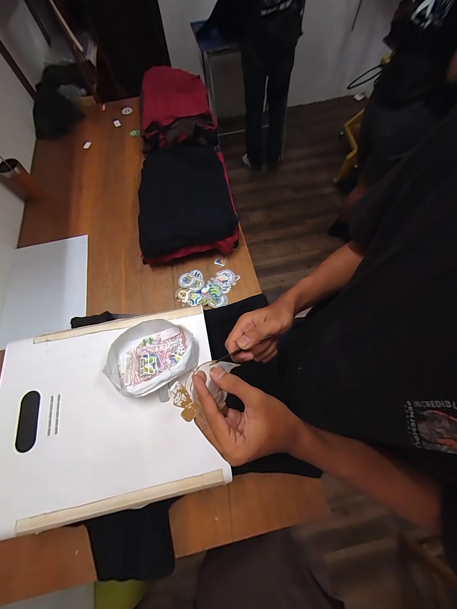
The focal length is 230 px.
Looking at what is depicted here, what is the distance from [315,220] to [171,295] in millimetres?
1552

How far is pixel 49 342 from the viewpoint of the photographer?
56.6 cm

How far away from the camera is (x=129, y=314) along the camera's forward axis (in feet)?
2.564

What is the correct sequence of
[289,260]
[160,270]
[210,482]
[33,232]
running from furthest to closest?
[289,260] > [33,232] > [160,270] > [210,482]

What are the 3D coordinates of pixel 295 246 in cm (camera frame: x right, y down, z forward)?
(53.7, -46.4, 179.8)

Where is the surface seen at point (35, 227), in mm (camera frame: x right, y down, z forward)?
(-860, -345, 1006)

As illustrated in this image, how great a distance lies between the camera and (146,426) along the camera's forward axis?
1.640 ft

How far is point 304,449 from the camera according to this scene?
26.3 centimetres

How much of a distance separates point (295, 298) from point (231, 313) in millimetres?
366

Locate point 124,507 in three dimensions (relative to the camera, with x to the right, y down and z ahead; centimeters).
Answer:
(-20.7, 40.6, 45.1)

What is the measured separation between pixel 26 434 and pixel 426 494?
717mm

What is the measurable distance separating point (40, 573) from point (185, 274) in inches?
32.98

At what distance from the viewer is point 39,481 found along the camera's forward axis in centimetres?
45.9

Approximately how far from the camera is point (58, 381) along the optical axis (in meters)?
0.532

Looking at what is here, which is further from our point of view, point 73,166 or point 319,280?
point 73,166

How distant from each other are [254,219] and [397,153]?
975mm

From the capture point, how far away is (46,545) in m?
0.544

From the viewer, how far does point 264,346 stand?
335mm

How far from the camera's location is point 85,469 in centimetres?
46.8

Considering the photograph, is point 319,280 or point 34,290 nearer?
point 319,280

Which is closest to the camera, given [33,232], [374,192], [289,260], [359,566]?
[374,192]

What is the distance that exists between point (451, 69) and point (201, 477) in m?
1.516

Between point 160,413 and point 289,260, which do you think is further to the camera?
point 289,260
